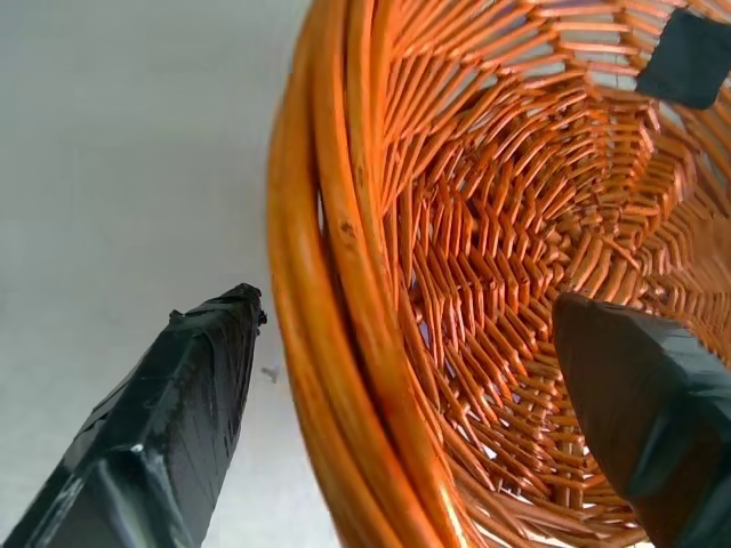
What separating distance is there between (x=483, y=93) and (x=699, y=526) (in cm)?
15.1

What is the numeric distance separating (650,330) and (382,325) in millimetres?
43

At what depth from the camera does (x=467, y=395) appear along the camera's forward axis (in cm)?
16.0

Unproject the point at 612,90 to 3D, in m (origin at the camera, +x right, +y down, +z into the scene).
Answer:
(0.107, -0.077, 0.188)

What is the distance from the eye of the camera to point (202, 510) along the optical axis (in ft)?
0.226

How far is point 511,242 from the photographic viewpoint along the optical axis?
0.187 metres

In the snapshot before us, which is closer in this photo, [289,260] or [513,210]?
[289,260]

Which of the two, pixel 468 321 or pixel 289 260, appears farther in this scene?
pixel 468 321

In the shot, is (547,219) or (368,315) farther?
(547,219)

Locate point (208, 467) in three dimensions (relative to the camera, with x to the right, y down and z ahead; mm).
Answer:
(-24, 31, 71)

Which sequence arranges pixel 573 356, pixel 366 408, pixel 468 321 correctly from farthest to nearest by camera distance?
1. pixel 468 321
2. pixel 573 356
3. pixel 366 408

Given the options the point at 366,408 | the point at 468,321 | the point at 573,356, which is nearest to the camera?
the point at 366,408

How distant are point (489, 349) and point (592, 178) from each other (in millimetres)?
99

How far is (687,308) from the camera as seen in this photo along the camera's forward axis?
0.667 feet

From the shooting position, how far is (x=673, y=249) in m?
0.209

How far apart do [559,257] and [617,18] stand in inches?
3.75

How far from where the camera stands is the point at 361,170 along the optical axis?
75 mm

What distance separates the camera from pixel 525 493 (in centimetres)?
14.5

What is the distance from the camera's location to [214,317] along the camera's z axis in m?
0.079

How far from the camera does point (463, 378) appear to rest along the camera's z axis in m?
0.161

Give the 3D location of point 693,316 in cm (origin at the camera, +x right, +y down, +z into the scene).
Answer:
(15.1, 2.0, 20.2)

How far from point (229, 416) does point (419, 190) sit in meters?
0.112

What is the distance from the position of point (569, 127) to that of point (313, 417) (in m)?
0.178
